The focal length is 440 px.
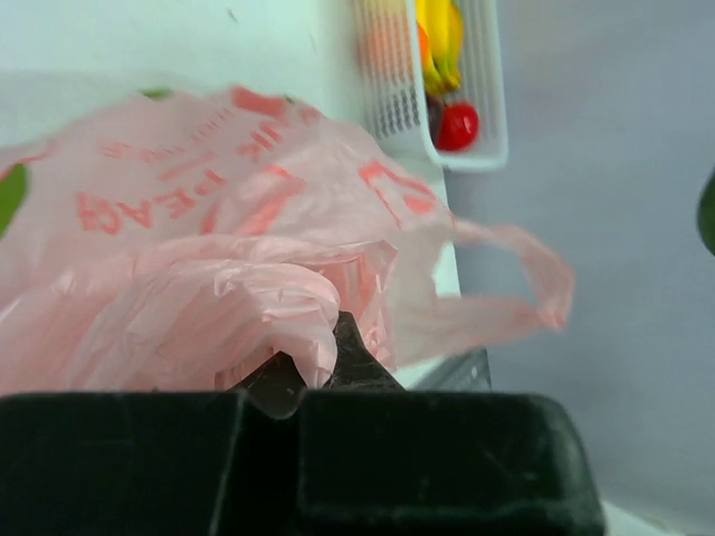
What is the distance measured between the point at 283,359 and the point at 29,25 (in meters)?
0.332

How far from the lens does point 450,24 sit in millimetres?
613

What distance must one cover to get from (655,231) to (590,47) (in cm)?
27.6

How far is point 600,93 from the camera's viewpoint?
0.615 m

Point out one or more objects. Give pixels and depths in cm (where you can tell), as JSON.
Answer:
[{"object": "red apple", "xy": [456, 125], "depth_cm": 63.9}, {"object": "loop handle", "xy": [525, 278]}]

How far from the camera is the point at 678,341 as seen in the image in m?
0.634

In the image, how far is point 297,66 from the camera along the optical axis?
18.85 inches

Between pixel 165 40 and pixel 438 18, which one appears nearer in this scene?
pixel 165 40

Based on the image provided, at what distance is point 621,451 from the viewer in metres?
0.732

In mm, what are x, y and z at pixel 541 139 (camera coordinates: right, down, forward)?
(299, -207, 677)

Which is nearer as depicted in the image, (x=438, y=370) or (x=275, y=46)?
(x=275, y=46)

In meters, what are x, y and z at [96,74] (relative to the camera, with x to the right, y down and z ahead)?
(-0.188, -0.147, 0.322)

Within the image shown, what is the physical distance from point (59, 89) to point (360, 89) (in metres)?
0.355

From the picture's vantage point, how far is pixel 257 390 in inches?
3.24

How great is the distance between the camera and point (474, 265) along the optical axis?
79.8 cm

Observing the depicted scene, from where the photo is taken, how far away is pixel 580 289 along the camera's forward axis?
701mm

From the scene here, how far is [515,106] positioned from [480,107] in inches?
2.18

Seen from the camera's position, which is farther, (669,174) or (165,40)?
(669,174)
